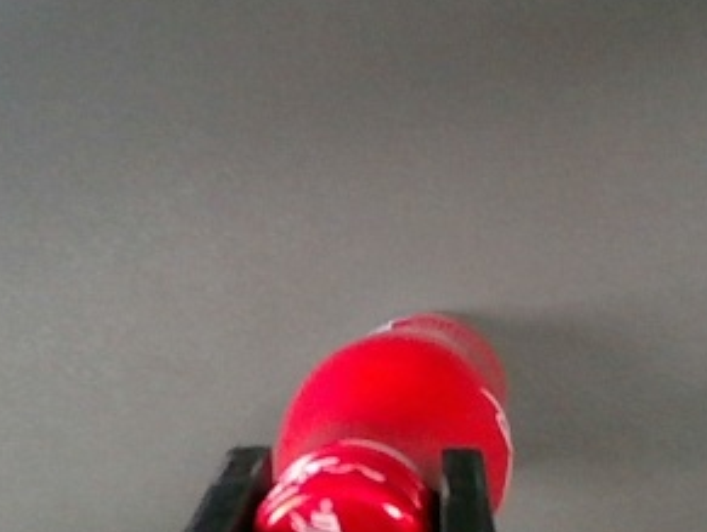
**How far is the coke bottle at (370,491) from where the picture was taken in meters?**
0.137 m

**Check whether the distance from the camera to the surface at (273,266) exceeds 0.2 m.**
yes

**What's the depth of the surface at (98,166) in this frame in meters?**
0.334 m

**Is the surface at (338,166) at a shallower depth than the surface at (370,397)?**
no

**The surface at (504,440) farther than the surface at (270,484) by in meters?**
0.042 m

